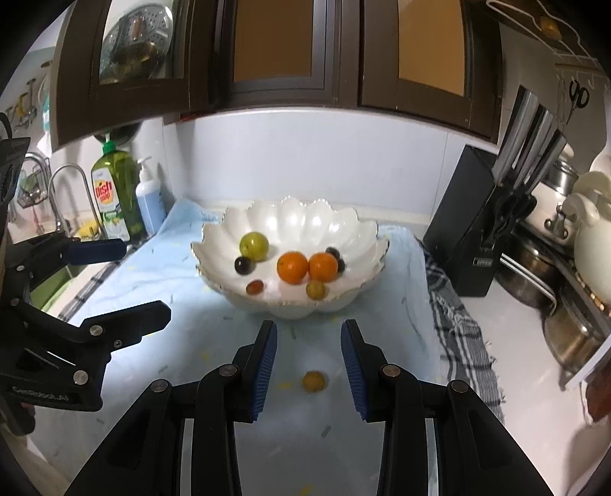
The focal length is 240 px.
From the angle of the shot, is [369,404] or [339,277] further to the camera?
[339,277]

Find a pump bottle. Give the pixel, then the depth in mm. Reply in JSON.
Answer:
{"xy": [150, 202], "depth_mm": 413}

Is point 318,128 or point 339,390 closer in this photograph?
point 339,390

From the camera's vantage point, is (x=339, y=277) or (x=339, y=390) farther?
(x=339, y=277)

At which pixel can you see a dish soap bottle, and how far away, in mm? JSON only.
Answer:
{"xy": [115, 191], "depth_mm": 355}

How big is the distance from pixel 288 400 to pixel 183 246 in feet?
1.20

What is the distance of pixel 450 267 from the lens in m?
0.34

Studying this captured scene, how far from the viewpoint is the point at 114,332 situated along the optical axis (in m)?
0.08

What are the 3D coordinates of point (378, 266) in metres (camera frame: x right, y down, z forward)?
(0.087, 0.005, 0.289)

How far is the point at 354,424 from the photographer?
17.9 cm

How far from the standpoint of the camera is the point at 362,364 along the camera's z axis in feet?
0.27

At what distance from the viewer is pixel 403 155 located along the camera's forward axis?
0.39 m

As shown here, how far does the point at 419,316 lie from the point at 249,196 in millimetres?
392

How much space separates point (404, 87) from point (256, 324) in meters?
0.52

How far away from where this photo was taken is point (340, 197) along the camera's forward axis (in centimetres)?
45.6

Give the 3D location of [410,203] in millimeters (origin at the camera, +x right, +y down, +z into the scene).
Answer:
(211, -122, 448)

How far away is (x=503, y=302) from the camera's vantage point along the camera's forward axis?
1.038 ft

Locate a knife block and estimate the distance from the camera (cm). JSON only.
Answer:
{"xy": [464, 244], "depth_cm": 29.6}

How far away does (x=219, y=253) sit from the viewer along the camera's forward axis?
1.172 ft

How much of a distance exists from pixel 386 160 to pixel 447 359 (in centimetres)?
35.6

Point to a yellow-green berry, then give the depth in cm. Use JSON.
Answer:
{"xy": [314, 380], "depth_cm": 20.9}
